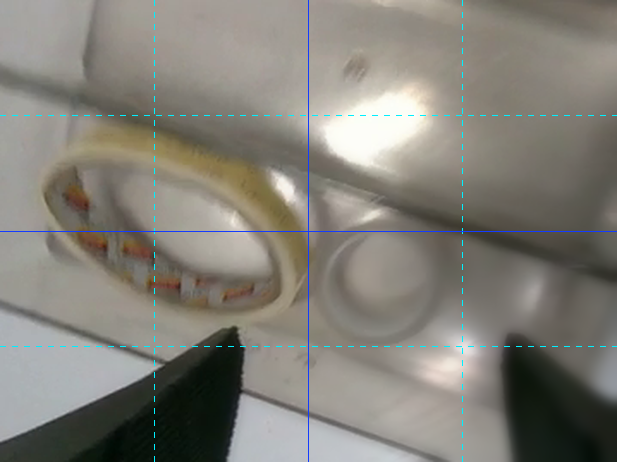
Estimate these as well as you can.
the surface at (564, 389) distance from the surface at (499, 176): 17.7 cm.
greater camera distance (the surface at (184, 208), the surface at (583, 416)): The surface at (184, 208).
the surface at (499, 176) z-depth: 26.9 cm.
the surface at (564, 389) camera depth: 10.2 cm.
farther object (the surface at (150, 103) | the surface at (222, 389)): The surface at (150, 103).
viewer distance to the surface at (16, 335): 33.3 cm.
